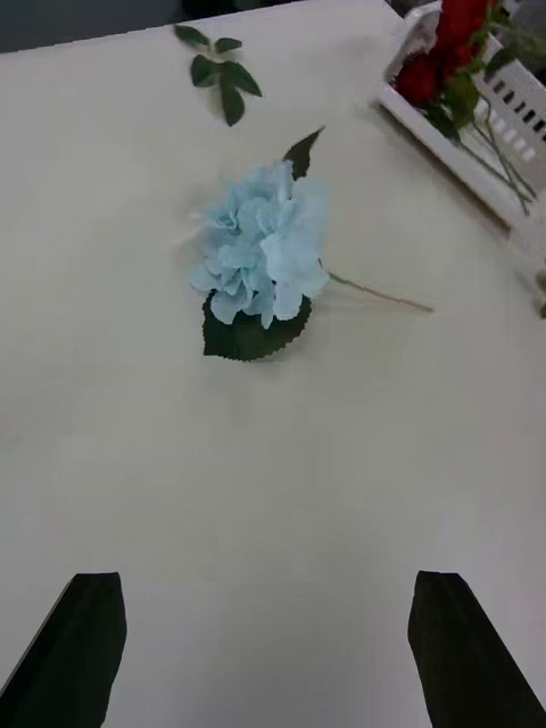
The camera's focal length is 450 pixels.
Q: Measure how much further back the white-rimmed tray at (x=449, y=154) is relative to point (x=458, y=340).
(A) 6 inches (B) 3 inches
A: (A) 6 inches
Q: If I'm looking through this camera, how far away is point (x=422, y=180)?
(A) 13 inches (B) 26 inches
A: (B) 26 inches
Q: From the camera, how far is the red flowers at (x=449, y=44)?
(A) 9 inches (B) 26 inches (C) 44 inches (D) 15 inches
A: (B) 26 inches
Q: From this vantage point, how far off is point (x=197, y=304)?
(A) 15 inches (B) 21 inches
A: (A) 15 inches
Q: What distance is there between point (x=458, y=340) and the white-rimmed tray at (x=449, y=154)?
(A) 6 inches (B) 13 inches (C) 26 inches (D) 51 inches
A: (B) 13 inches
Q: If I'm looking through this camera, how far away is point (x=527, y=374)?
(A) 4 inches (B) 7 inches (C) 12 inches (D) 22 inches
A: (D) 22 inches
Q: Between point (x=228, y=249) and point (x=281, y=117), which is further from where the shot was taken?
(A) point (x=228, y=249) (B) point (x=281, y=117)
A: (B) point (x=281, y=117)
Q: Judging from the image, how far is the red flowers at (x=449, y=44) from point (x=281, y=117)?
(A) 13 inches (B) 60 inches (C) 27 inches (D) 131 inches
A: (A) 13 inches
